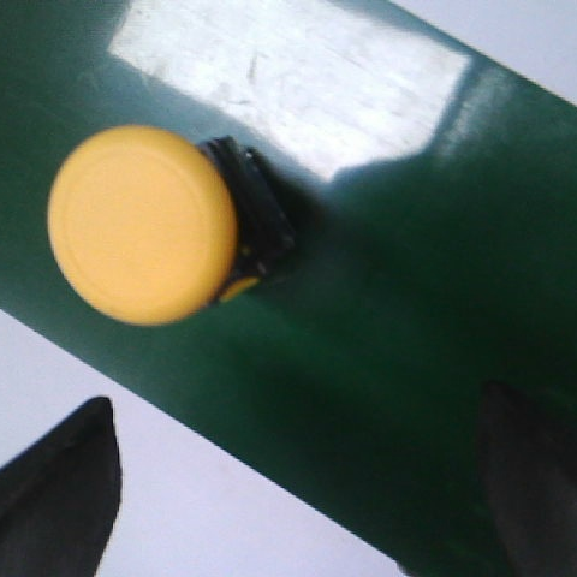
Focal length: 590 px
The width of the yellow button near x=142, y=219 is 3.7 centimetres.
